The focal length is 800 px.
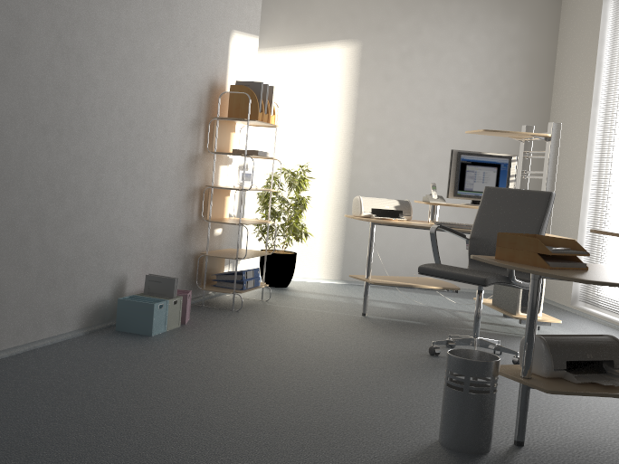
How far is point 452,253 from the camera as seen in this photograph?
7937 mm

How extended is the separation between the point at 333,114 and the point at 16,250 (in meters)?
4.22

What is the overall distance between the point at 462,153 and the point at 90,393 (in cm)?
370

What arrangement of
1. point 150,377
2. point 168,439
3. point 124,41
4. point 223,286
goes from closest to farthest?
point 168,439 → point 150,377 → point 124,41 → point 223,286

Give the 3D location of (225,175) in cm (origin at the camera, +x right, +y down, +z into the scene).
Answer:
(-66, -45, 632)

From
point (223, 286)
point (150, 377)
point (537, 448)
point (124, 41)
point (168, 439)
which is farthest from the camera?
point (223, 286)

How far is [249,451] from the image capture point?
9.66ft

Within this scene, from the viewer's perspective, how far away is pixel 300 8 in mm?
7500

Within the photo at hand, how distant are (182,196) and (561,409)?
293 cm

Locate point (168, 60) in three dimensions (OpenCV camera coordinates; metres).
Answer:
(-0.93, -1.13, 5.24)

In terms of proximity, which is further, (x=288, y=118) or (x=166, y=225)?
(x=288, y=118)

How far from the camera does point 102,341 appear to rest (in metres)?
4.46

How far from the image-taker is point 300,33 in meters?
7.52

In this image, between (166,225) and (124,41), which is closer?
(124,41)

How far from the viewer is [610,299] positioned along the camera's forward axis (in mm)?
7011

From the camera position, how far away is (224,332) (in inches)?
197

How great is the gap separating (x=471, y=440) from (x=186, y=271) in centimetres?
314

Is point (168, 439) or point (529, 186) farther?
point (529, 186)

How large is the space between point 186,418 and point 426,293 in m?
4.64

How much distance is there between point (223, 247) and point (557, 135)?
2.71 metres

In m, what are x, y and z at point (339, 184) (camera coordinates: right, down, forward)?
(0.29, -0.45, 7.70)

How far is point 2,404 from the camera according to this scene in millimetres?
3206

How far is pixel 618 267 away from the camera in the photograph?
3.63 metres
